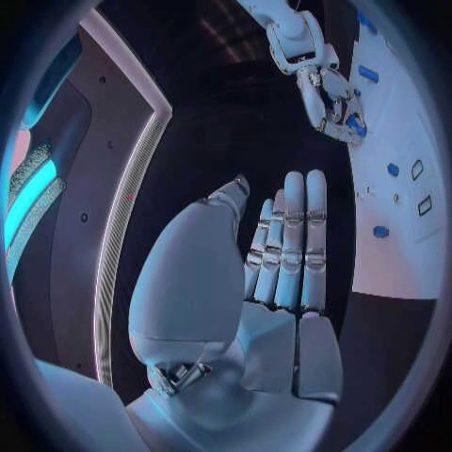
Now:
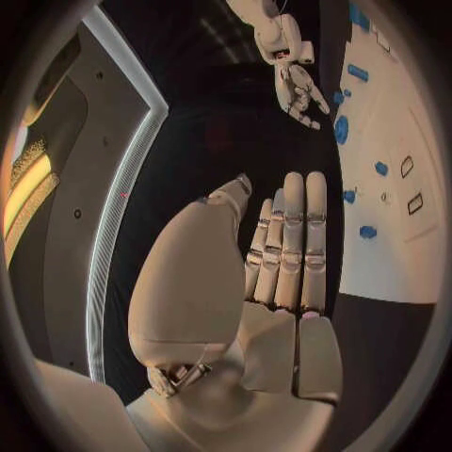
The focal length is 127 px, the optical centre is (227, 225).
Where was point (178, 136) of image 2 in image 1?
[183, 137]
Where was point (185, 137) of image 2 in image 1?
[190, 137]
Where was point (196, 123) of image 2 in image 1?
[201, 124]
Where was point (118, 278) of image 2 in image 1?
[125, 279]
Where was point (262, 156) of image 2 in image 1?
[268, 156]
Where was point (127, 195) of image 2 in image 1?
[134, 196]
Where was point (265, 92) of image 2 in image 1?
[269, 91]
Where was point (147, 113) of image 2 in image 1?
[151, 115]
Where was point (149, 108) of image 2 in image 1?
[153, 111]
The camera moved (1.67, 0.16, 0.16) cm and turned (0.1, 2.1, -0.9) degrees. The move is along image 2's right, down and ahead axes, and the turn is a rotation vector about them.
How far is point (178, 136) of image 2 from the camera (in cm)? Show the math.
Same point in image 1: (183, 137)
Lens distortion: too large to triangulate
Depth by eye ≈ 93.2 cm
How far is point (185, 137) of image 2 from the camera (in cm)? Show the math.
Same point in image 1: (190, 137)
Lens distortion: too large to triangulate
Depth by eye ≈ 89.6 cm
